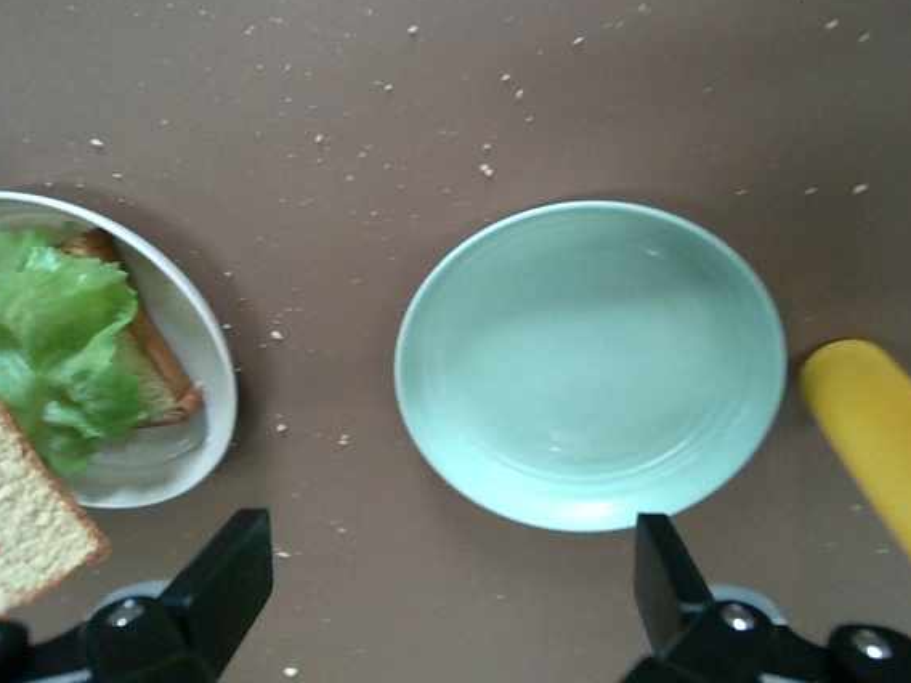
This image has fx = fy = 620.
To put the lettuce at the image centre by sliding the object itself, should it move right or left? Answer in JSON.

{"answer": "right"}

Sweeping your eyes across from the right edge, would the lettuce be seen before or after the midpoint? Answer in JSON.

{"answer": "after"}

